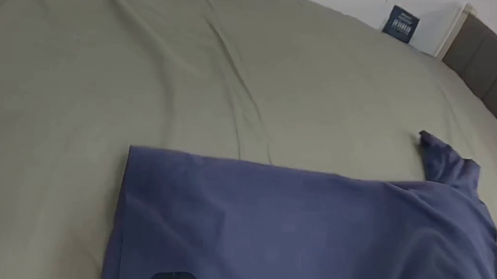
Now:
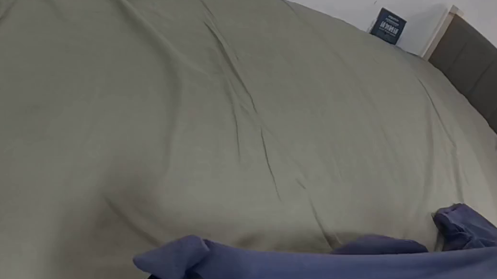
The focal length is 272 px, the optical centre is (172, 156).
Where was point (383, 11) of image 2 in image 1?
[395, 8]
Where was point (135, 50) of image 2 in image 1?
[129, 52]
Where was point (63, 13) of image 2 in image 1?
[50, 12]
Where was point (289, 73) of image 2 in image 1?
[307, 78]
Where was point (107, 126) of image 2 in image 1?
[92, 150]
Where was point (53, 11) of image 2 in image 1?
[40, 10]
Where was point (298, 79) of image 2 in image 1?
[318, 85]
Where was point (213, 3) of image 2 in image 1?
out of view
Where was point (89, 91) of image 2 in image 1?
[72, 104]
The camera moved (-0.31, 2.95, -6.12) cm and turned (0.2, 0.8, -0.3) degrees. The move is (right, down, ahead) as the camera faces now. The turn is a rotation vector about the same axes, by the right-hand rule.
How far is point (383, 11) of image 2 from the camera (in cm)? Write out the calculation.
Match in image 1: (395, 8)
Lens distortion: too large to triangulate
Estimated depth ≈ 85.4 cm
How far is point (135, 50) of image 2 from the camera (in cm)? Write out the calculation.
Match in image 1: (129, 52)
Lens distortion: too large to triangulate
Estimated depth ≈ 40.7 cm
